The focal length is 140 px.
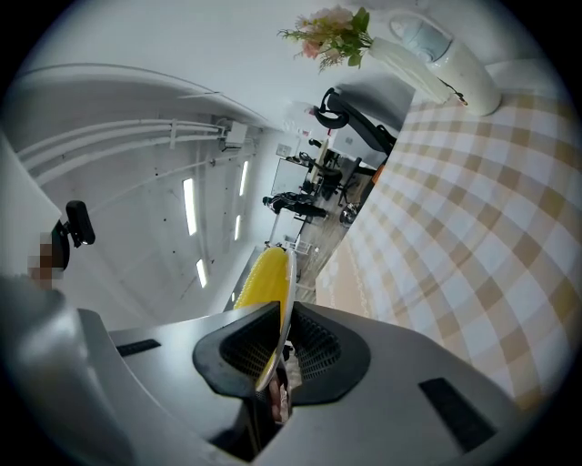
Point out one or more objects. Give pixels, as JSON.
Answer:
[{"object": "cob", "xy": [265, 278]}]

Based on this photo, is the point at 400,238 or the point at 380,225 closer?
the point at 400,238

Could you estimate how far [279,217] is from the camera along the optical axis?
344.0cm

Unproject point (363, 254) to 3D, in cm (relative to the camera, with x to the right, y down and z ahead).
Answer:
(20.2, 6.0, 35.3)

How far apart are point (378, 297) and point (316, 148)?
10.093 feet

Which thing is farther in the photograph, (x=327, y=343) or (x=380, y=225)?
(x=380, y=225)

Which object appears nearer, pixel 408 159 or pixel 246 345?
pixel 246 345

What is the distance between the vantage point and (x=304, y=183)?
2.560 meters

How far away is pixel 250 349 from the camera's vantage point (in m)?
0.067

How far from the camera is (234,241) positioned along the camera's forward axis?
3616mm

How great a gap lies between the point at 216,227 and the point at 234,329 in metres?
3.218

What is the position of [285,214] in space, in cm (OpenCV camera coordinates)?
(-11.4, -46.0, 338.2)

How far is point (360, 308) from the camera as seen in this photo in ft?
0.951

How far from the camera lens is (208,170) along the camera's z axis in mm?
2019

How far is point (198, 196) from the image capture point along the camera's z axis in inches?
80.31

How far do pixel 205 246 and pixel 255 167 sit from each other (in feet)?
6.865

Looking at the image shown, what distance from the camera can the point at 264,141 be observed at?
8.890ft

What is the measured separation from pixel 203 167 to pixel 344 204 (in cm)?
231.9
